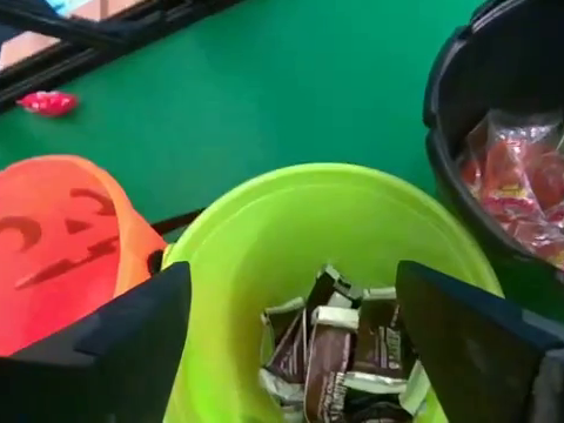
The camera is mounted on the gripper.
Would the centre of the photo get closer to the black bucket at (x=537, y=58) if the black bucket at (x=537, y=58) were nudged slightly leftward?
Yes

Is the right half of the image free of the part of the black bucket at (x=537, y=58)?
No

